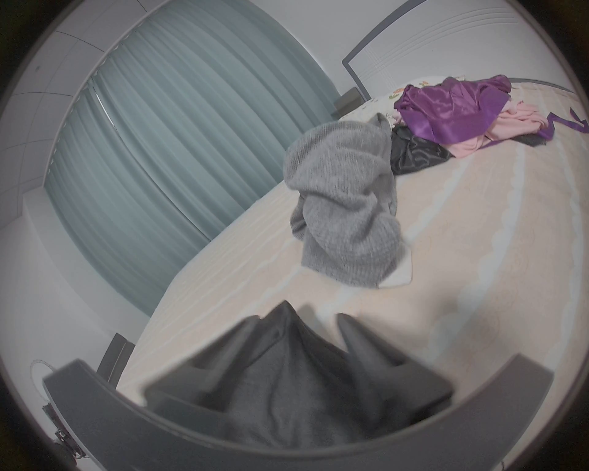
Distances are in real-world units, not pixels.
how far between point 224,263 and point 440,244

18.6 in

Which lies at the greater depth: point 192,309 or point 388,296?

point 192,309

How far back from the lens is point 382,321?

3.7 in

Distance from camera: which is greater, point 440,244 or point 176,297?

point 176,297

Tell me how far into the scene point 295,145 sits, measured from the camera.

7.9 in

